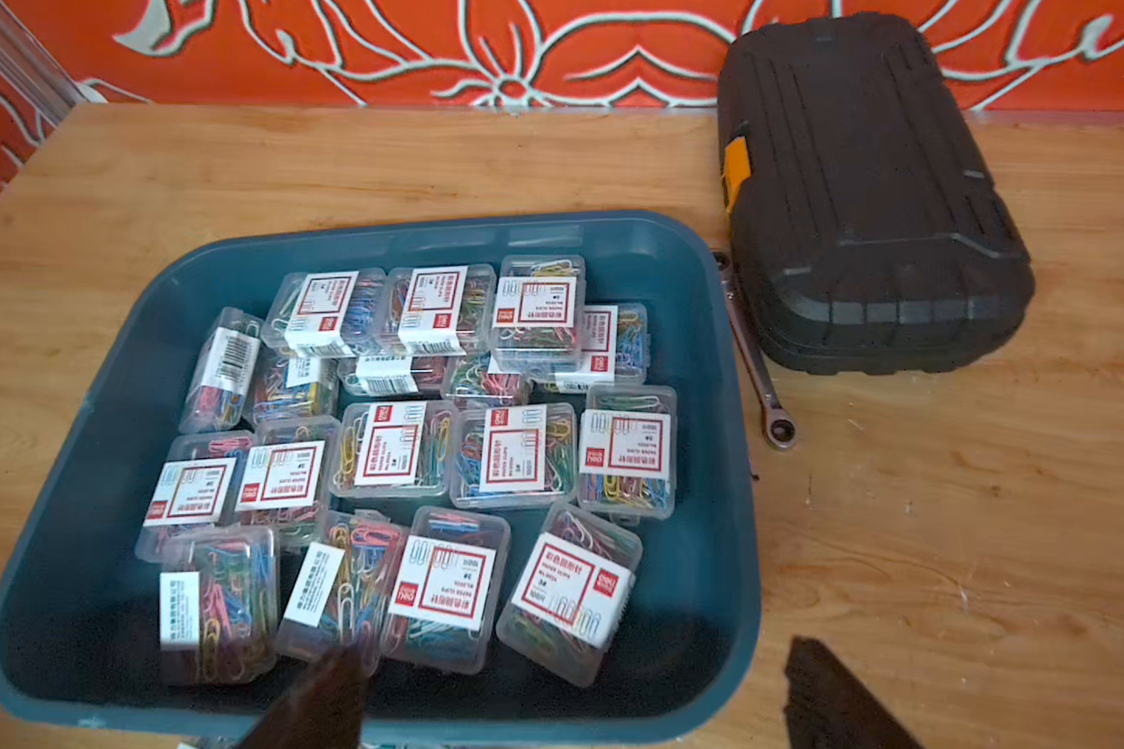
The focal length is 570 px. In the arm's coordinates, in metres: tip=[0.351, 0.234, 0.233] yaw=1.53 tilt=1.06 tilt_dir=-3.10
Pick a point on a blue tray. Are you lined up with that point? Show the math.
Blue tray: pixel (68, 643)
Where the gripper would land if it went straight down: (639, 724)
Error right in the picture ~ -0.286 m
Error up in the picture ~ 0.032 m
Picture right, in the arm's axes = (cos(yaw), sin(yaw)) = (cos(1.53), sin(1.53)) = (0.041, 0.999)
Picture up, in the arm's axes = (-sin(yaw), cos(yaw)) = (-0.999, 0.041)
Move = error right * picture right + error up * picture up = -0.286 * (0.041, 0.999) + 0.032 * (-0.999, 0.041) = (-0.044, -0.284) m
New position = tip + move = (0.351, 0.234) + (-0.044, -0.284) = (0.307, -0.050) m
Length of the move = sqrt((-0.044)**2 + (-0.284)**2) = 0.287 m
Lined up (within 0.02 m)? 0.287 >= 0.02, so no
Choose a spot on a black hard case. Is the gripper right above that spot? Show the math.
Black hard case: pixel (880, 256)
Where the gripper would land if it went straight down: (639, 724)
Error right in the picture ~ 0.140 m
Error up in the picture ~ 0.200 m
Picture right, in the arm's axes = (cos(yaw), sin(yaw)) = (cos(1.53), sin(1.53)) = (0.041, 0.999)
Picture up, in the arm's axes = (-sin(yaw), cos(yaw)) = (-0.999, 0.041)
Move = error right * picture right + error up * picture up = 0.140 * (0.041, 0.999) + 0.200 * (-0.999, 0.041) = (-0.194, 0.148) m
New position = tip + move = (0.351, 0.234) + (-0.194, 0.148) = (0.157, 0.382) m
Length of the move = sqrt((-0.194)**2 + 0.148**2) = 0.244 m
Lined up (within 0.02 m)? 0.244 >= 0.02, so no
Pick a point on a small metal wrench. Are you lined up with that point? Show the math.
Small metal wrench: pixel (778, 423)
Where the gripper would land if it went straight down: (639, 724)
Error right in the picture ~ 0.084 m
Error up in the picture ~ 0.144 m
Picture right, in the arm's axes = (cos(yaw), sin(yaw)) = (cos(1.53), sin(1.53)) = (0.041, 0.999)
Picture up, in the arm's axes = (-sin(yaw), cos(yaw)) = (-0.999, 0.041)
Move = error right * picture right + error up * picture up = 0.084 * (0.041, 0.999) + 0.144 * (-0.999, 0.041) = (-0.140, 0.090) m
New position = tip + move = (0.351, 0.234) + (-0.140, 0.090) = (0.211, 0.324) m
Length of the move = sqrt((-0.140)**2 + 0.090**2) = 0.166 m
Lined up (within 0.02 m)? 0.166 >= 0.02, so no
